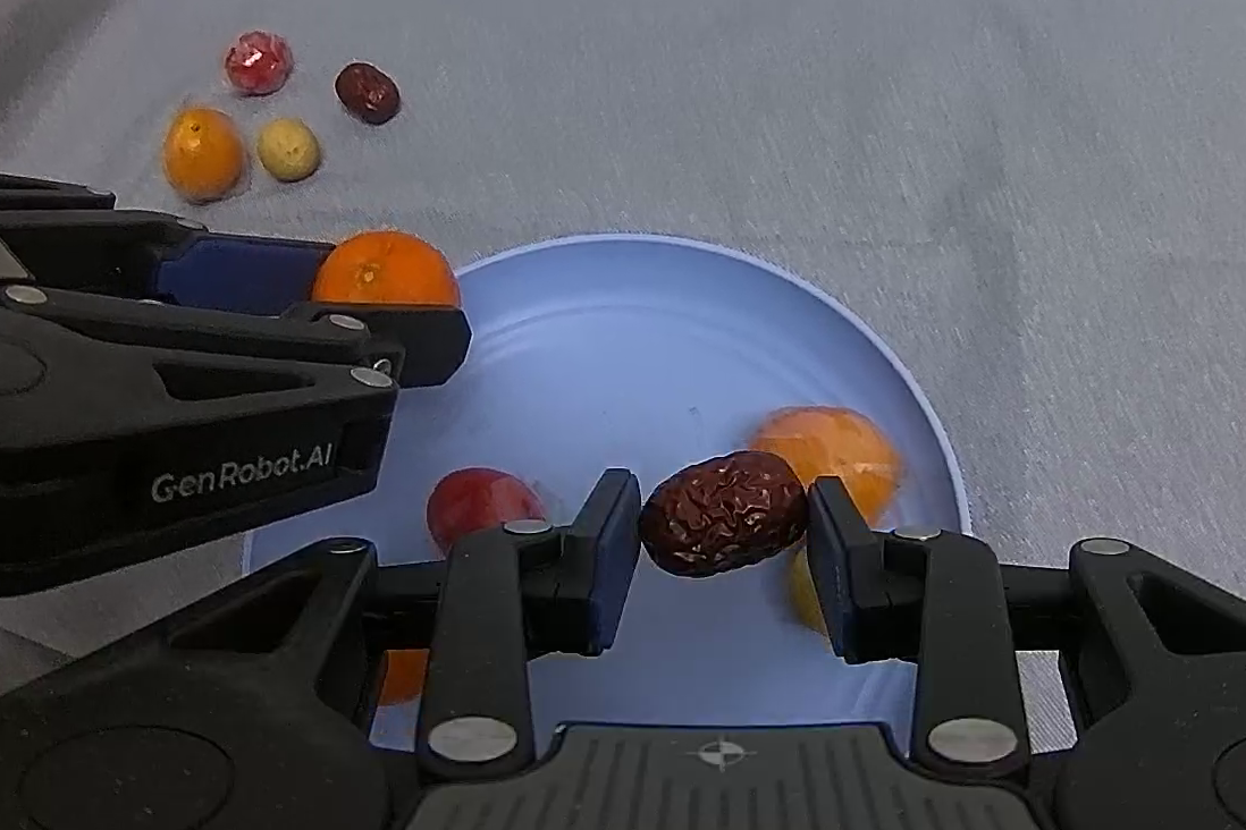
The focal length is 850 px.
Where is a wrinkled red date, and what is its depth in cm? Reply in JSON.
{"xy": [734, 509], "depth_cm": 13.9}
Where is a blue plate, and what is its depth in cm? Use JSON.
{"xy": [647, 356], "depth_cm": 26.2}
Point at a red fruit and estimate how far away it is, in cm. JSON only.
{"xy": [470, 499], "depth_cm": 21.5}
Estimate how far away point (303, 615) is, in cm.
7.2
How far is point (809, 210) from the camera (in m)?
0.30
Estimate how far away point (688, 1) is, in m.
0.38
